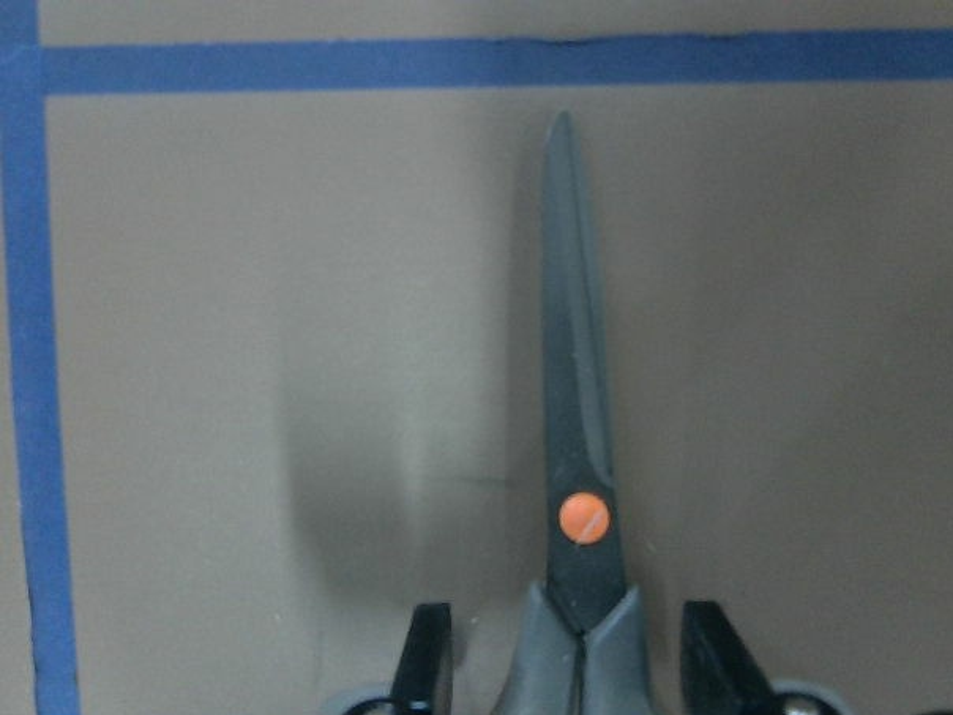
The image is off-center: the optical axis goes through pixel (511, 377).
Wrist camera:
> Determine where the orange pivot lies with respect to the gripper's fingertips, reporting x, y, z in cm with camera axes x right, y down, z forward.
(0.3, -3.1, -1.1)
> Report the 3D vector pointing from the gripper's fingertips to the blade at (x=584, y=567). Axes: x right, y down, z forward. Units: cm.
(0.3, -2.0, -1.3)
